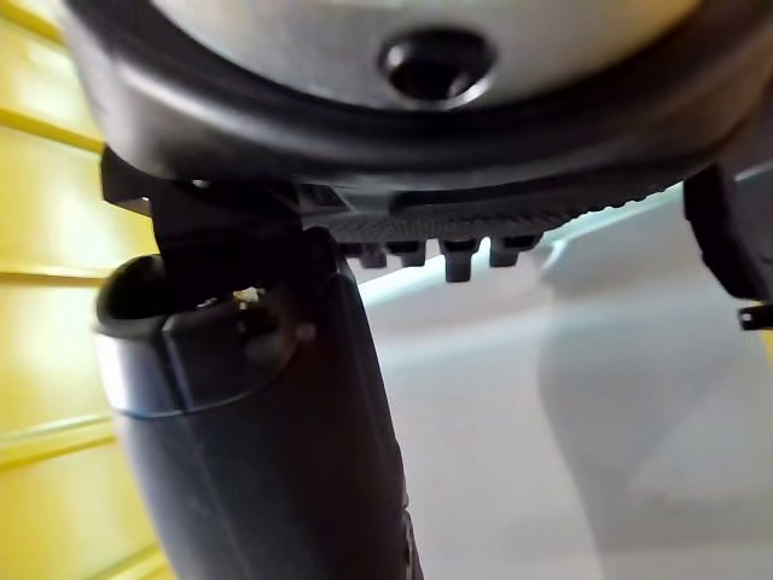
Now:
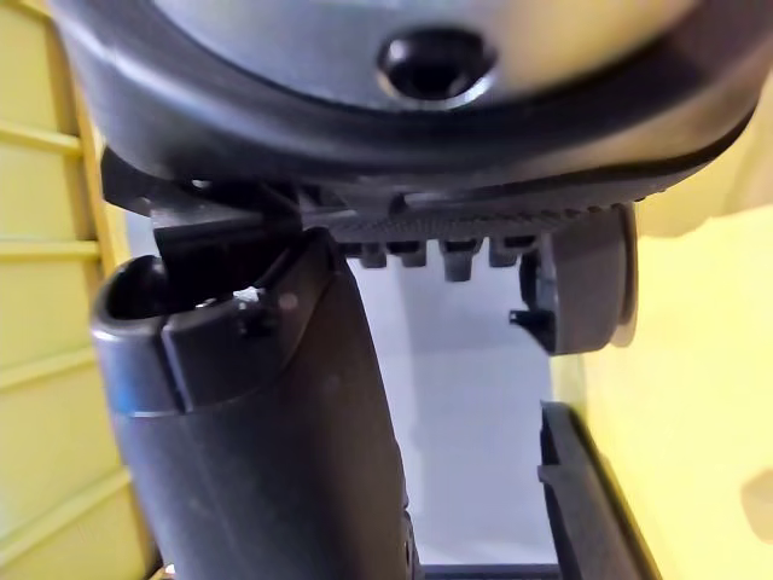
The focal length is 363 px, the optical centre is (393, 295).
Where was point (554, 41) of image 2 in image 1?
moved
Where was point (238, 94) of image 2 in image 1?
moved
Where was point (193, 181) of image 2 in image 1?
on the gripper
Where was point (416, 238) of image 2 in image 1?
on the gripper
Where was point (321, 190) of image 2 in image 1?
on the gripper
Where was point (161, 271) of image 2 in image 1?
on the gripper
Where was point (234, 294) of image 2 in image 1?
on the gripper
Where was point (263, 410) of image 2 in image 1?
on the gripper
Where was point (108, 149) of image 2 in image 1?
on the gripper
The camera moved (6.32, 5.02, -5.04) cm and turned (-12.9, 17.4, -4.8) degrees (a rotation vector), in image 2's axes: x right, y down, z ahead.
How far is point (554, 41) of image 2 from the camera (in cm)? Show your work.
Same point in image 1: it moved, so can't triangulate
Depth by eye ≈ 4.2 cm
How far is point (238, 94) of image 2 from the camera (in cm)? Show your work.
Same point in image 1: it moved, so can't triangulate
Depth by eye ≈ 4.7 cm
